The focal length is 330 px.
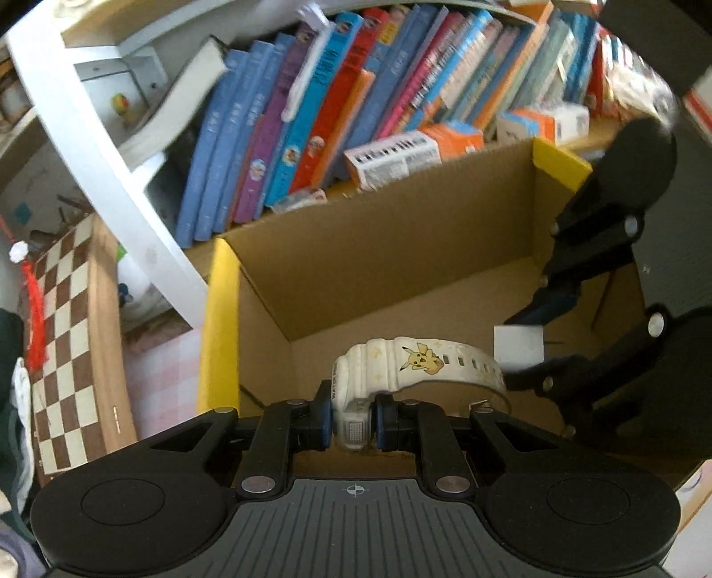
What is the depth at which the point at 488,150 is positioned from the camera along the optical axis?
7.67 inches

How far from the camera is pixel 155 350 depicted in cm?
32.3

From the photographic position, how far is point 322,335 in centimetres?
27.7

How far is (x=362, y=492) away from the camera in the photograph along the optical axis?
58mm

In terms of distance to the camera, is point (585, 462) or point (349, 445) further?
point (349, 445)

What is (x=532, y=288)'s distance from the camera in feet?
0.830

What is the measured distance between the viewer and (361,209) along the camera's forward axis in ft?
0.676

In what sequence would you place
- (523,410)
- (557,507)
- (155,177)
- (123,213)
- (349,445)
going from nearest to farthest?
(557,507), (349,445), (523,410), (123,213), (155,177)

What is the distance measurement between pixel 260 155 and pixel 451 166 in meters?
0.212

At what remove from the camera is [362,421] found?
117mm

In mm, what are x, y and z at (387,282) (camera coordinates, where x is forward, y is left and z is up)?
(255, -23, 19)

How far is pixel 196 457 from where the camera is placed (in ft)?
0.213

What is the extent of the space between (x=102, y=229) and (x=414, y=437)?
1.193 ft

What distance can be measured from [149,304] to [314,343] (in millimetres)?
252

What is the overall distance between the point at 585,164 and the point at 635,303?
0.091m

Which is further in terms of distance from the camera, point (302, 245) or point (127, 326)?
point (127, 326)

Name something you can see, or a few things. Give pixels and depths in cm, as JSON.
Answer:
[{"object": "white watch", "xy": [392, 369], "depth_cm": 11.7}, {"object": "cardboard box", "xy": [378, 249], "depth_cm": 23.0}]

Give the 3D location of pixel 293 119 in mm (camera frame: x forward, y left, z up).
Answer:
(299, 65, 192)
